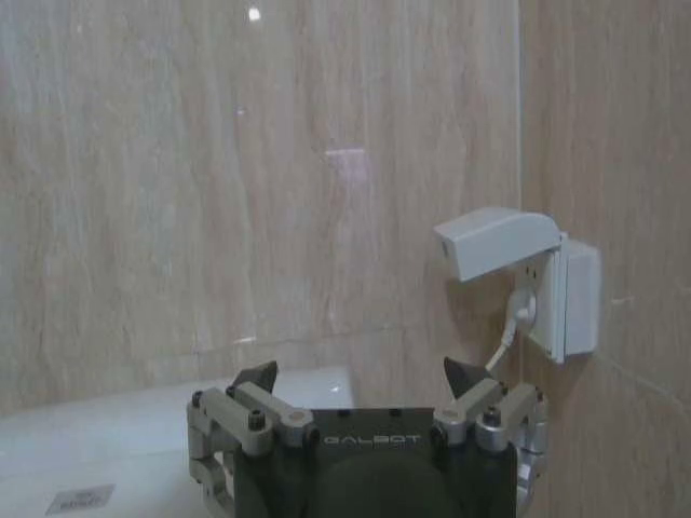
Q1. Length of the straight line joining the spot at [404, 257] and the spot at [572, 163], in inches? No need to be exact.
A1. About 8 inches apart.

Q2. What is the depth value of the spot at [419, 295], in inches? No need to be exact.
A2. The spot at [419, 295] sits about 18 inches away.

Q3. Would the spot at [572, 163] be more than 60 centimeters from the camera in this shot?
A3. no

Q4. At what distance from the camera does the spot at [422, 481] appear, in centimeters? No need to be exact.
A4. Close to 11 centimeters.

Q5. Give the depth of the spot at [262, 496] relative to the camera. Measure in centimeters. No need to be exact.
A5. The depth is 11 centimeters.

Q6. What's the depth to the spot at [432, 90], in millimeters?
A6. That's 428 millimeters.

